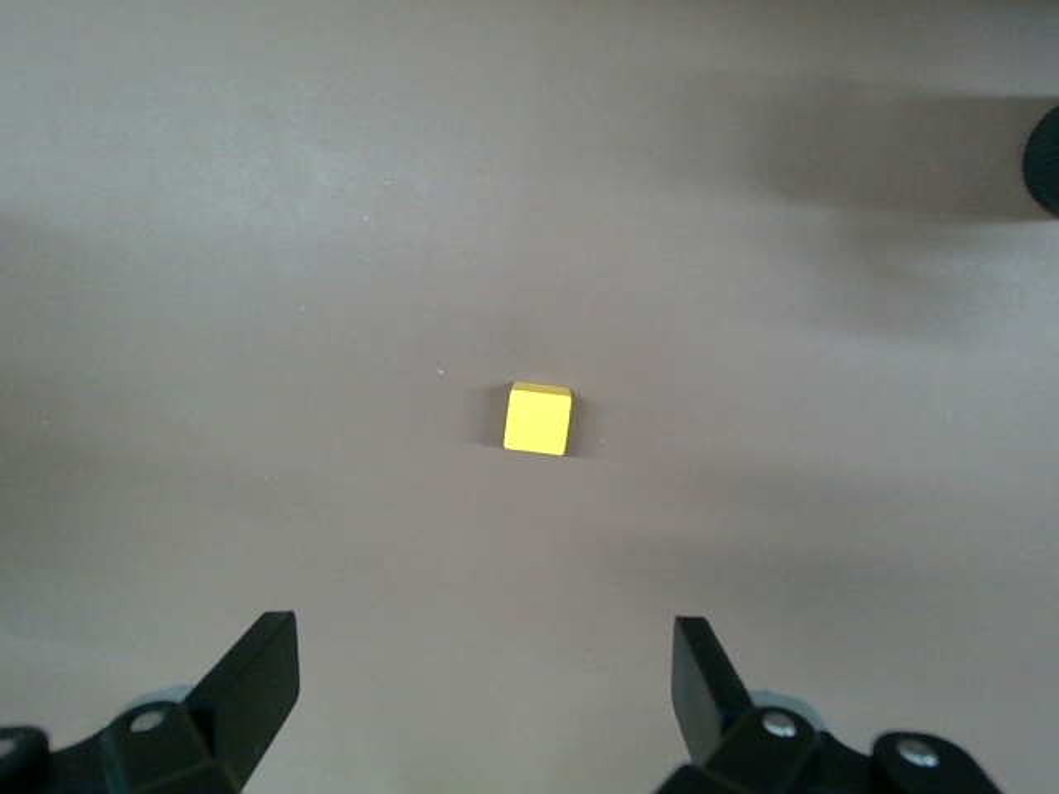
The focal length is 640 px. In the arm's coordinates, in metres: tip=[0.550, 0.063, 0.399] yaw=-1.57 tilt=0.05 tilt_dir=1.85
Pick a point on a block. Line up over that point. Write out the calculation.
Block: at (536, 417)
Where the gripper would land: (536, 417)
Error right in the image: about 0.001 m
Error up in the image: about -0.001 m
Image right, in the arm's axes = (cos(yaw), sin(yaw)) = (cos(-1.57), sin(-1.57)) = (0.001, -1.000)
Image up, in the arm's axes = (-sin(yaw), cos(yaw)) = (1.000, 0.001)
Move = error right * image right + error up * image up = 0.001 * (0.001, -1.000) + (-0.001) * (1.000, 0.001) = (-0.001, -0.001) m
Goal = tip + move = (0.550, 0.063) + (-0.001, -0.001) = (0.549, 0.062) m
Distance to move = sqrt((-0.001)^2 + (-0.001)^2) = 0.001 m
Lined up before moving (within 0.02 m)? 0.001 < 0.02, so yes
